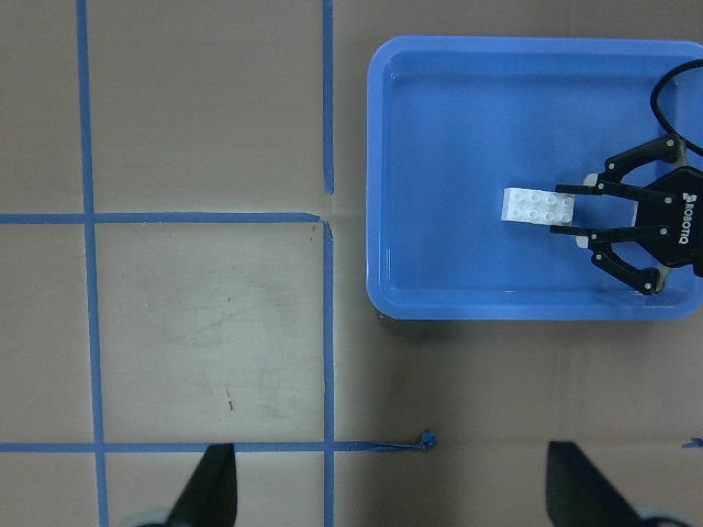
Looking down the gripper's axis, how far ahead of the tips is the white block in mm?

approx. 345mm

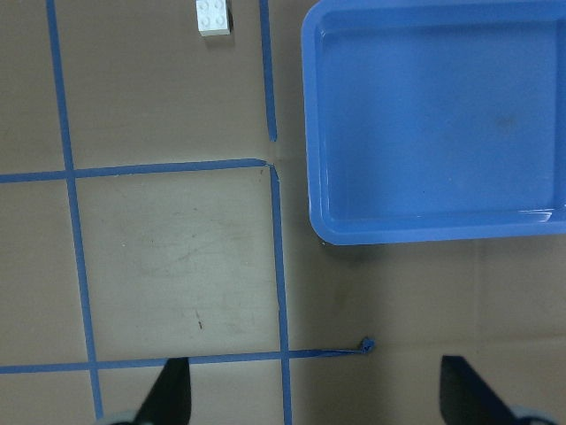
Looking down the gripper's axis, how far ahead of the tips is the white block in mm?

approx. 314mm

